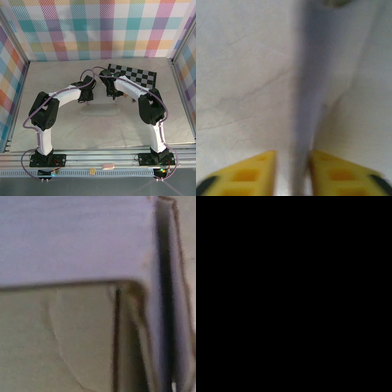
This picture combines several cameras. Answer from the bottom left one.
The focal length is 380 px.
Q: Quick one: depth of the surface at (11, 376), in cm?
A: About 14.8 cm.
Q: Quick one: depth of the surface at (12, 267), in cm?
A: About 13.4 cm.
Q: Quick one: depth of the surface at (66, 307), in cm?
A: About 13.8 cm.
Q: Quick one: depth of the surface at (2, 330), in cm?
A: About 14.4 cm.
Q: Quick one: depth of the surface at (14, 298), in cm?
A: About 14.0 cm.
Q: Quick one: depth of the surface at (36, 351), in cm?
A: About 14.5 cm.
